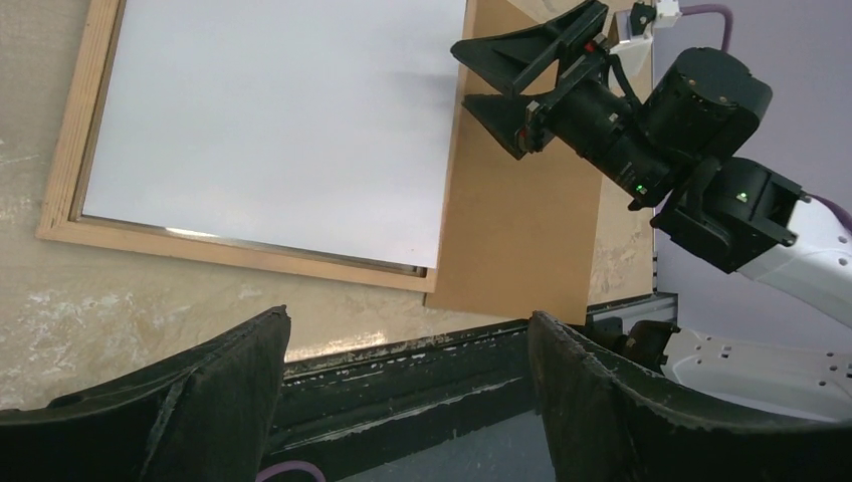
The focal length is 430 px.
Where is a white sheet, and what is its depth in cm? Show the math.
Pixel: (276, 126)
Endpoints: (107, 95), (450, 134)
Size in the image = √((450 − 107)² + (134 − 95)²) = 345 px
True size ≈ 32.4 cm
Distance from the camera = focal length × true size / size in the image = 430 × 32.4 / 345 = 40.4 cm
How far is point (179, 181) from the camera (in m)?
0.35
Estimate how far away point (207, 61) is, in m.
0.36
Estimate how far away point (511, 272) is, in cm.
57.2
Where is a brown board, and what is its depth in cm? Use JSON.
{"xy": [521, 203], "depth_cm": 58.3}
